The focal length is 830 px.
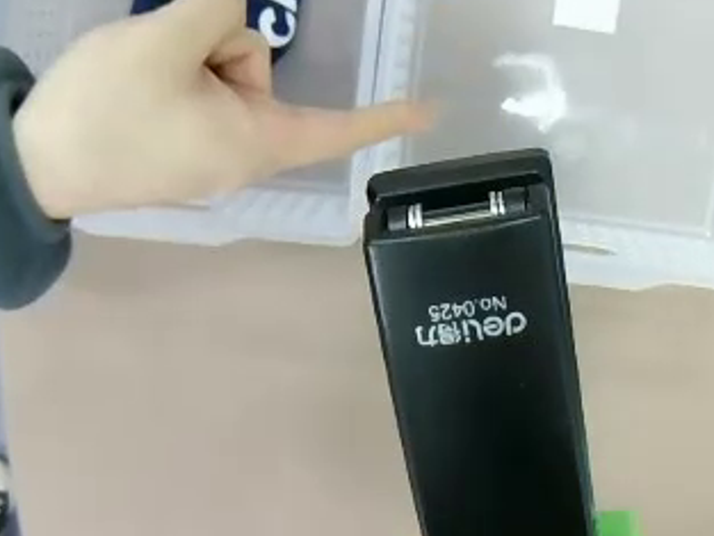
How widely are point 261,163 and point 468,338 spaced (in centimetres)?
19.2

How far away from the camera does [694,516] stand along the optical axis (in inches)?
19.92

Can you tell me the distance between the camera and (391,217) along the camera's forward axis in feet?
0.400

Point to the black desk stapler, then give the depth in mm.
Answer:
[491, 464], 119 mm

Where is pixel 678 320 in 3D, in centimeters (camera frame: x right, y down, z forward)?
(19.4, 3.0, 47.4)

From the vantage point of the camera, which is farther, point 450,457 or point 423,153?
point 423,153

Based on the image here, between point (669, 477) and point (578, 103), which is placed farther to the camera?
point (669, 477)

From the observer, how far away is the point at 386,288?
0.118m

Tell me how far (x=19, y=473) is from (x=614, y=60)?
1.578ft

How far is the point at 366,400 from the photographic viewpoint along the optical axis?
510 mm

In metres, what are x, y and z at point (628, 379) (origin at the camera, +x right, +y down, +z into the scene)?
(0.166, 0.068, 0.487)

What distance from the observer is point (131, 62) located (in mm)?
268

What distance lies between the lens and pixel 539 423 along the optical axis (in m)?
0.117

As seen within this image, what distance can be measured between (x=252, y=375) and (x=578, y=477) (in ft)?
1.346

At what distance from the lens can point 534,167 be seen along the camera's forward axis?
0.408 ft

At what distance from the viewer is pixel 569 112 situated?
450 mm

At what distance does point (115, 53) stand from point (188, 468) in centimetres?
33.9

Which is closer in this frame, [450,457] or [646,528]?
[450,457]
